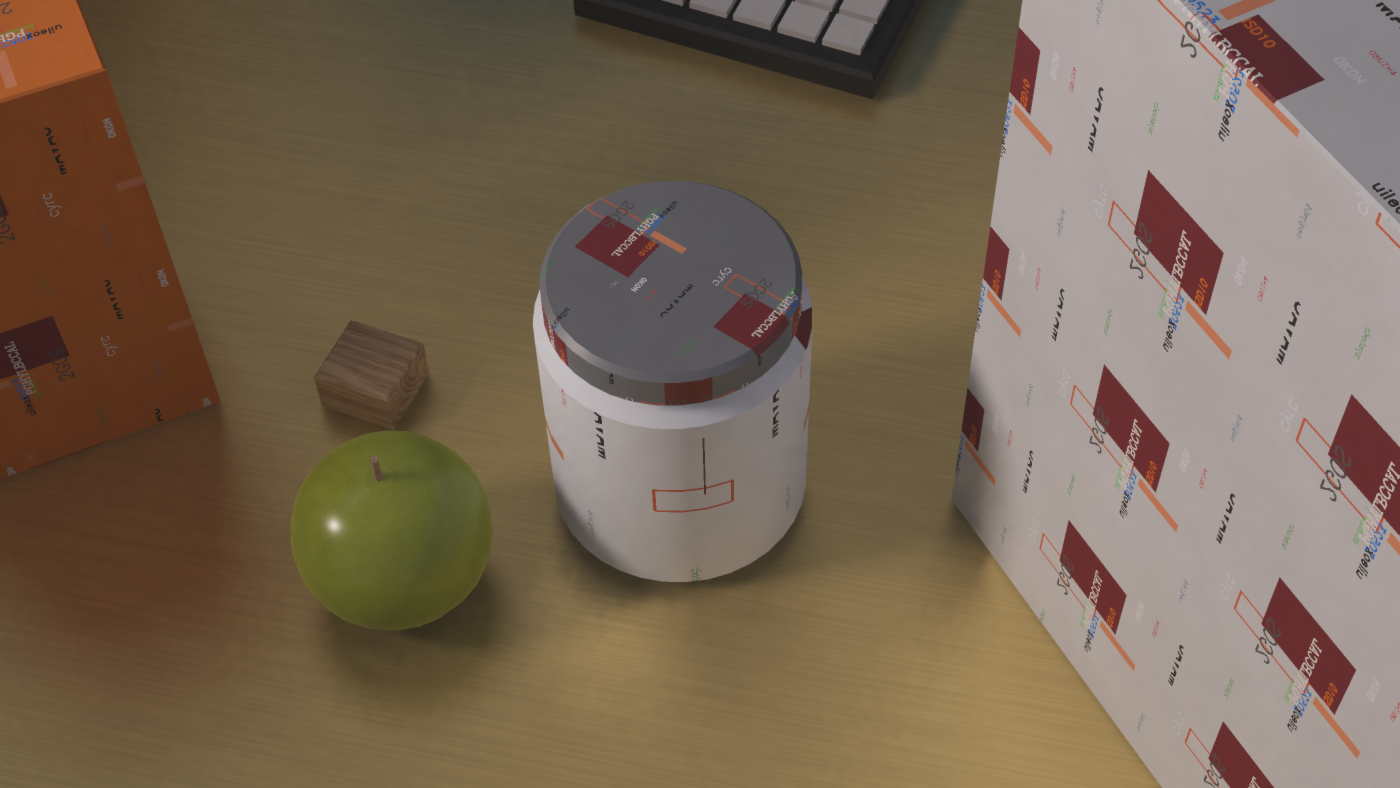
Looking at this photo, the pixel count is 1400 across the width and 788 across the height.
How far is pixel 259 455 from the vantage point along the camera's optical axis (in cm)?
71.8

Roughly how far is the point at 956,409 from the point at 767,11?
196mm

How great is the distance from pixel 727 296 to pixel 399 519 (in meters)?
0.123

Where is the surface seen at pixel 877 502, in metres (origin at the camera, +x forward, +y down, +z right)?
(0.701, 0.037, 0.060)

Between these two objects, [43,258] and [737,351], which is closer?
[737,351]

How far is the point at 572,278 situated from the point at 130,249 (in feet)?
0.492

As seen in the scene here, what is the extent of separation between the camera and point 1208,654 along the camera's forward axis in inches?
22.43

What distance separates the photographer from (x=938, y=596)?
67.8 centimetres

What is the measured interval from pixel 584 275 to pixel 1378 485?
0.250 meters

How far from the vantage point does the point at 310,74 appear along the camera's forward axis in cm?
83.0

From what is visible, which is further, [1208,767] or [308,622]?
[308,622]

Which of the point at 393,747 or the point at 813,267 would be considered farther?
the point at 813,267

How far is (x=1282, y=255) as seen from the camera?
45.8 cm

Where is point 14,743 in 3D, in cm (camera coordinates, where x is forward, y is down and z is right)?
(65.3, 11.1, -21.7)

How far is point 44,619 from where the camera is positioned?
0.680 m

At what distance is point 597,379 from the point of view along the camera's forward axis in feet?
1.983

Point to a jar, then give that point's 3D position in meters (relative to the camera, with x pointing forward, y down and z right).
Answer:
[675, 379], at (0.595, -0.004, -0.007)

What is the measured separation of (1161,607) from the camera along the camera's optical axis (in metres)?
0.585
